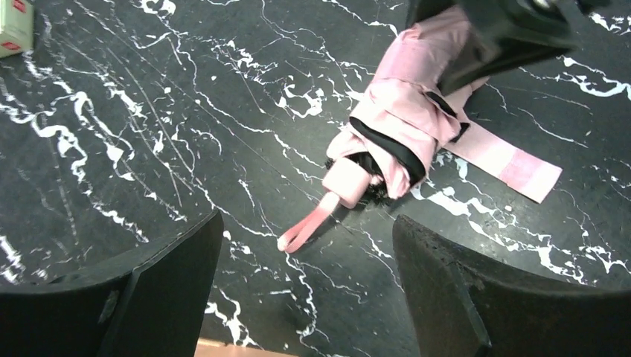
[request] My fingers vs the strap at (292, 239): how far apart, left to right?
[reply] 1.1 centimeters left
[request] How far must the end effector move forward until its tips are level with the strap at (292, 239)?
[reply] 4.2 centimeters
